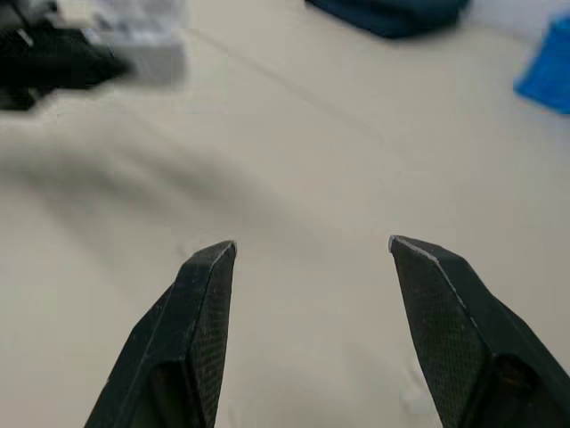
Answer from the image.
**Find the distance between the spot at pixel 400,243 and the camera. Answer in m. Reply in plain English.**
The range from the camera to the spot at pixel 400,243 is 0.095 meters.

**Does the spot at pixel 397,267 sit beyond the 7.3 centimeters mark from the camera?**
yes

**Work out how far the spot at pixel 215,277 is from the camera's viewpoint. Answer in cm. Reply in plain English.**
The camera sees the spot at pixel 215,277 at a depth of 7.6 centimeters.

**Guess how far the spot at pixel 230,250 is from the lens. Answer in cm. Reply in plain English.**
The range from the camera to the spot at pixel 230,250 is 9.4 centimeters.

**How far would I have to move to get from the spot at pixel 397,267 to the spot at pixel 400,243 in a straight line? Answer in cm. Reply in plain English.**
Measured in 3D, the distance from the spot at pixel 397,267 to the spot at pixel 400,243 is 0.8 centimeters.

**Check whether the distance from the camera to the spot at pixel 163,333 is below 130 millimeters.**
yes

